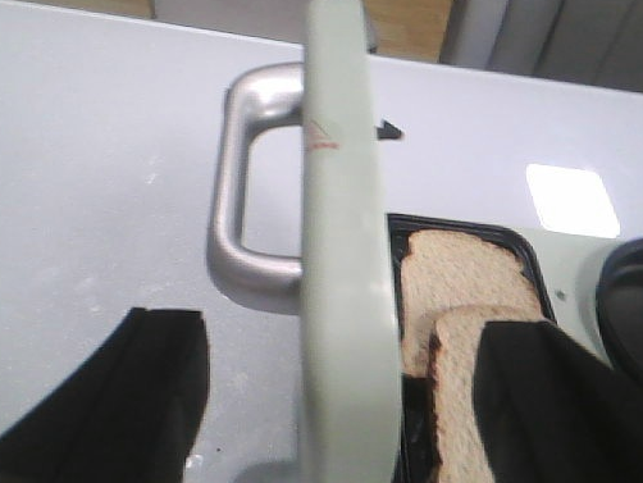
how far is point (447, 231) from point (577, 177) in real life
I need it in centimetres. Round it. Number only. 26
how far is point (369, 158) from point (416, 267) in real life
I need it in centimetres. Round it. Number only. 21
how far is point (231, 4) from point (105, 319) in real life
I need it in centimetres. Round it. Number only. 101
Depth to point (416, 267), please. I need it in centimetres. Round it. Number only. 45
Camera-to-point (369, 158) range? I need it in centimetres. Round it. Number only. 26
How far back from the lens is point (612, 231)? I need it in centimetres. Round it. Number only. 62
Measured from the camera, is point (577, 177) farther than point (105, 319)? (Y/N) Y.
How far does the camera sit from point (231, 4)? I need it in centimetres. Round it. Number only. 130
